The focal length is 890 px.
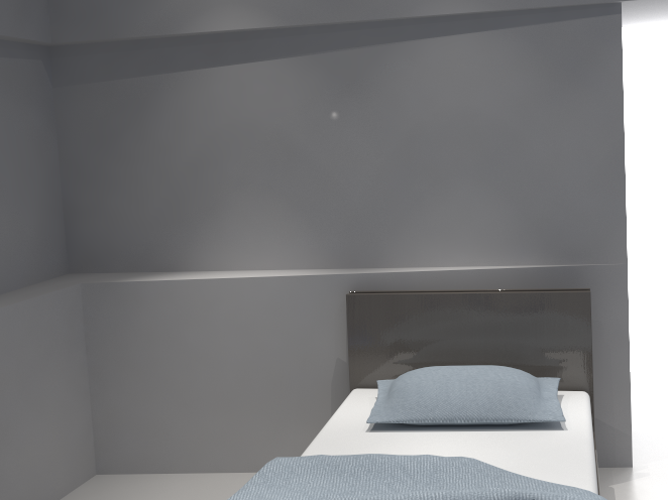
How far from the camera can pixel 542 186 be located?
382 cm

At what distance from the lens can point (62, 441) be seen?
3.99 m

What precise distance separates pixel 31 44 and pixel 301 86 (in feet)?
4.18

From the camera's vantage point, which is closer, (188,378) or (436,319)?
(436,319)

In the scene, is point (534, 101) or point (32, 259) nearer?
point (534, 101)

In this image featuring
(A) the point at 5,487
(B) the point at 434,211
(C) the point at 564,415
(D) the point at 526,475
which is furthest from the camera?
(B) the point at 434,211

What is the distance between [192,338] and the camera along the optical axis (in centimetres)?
409

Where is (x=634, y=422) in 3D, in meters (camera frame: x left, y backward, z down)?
(-1.50, -4.44, 0.87)

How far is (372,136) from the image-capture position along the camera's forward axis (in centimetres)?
397

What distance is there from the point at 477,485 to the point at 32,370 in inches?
80.0

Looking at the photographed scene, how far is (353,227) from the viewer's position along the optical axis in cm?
406

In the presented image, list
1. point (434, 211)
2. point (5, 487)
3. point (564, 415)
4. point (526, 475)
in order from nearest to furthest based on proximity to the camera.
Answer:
point (526, 475) < point (564, 415) < point (5, 487) < point (434, 211)

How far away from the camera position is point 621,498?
3.59 metres

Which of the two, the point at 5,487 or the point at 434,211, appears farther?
the point at 434,211

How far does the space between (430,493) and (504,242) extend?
178 cm

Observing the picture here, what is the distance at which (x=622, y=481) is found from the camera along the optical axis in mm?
3752

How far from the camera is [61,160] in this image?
4.38 metres

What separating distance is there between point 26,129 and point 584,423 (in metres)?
2.74

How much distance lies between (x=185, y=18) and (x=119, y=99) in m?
0.53

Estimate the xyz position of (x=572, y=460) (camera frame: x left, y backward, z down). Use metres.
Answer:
(-0.78, -2.90, 0.68)

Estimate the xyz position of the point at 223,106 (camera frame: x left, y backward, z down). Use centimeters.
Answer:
(51, -413, -66)

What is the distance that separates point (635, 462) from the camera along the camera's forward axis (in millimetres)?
3945

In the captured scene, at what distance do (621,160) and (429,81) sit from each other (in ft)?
2.92
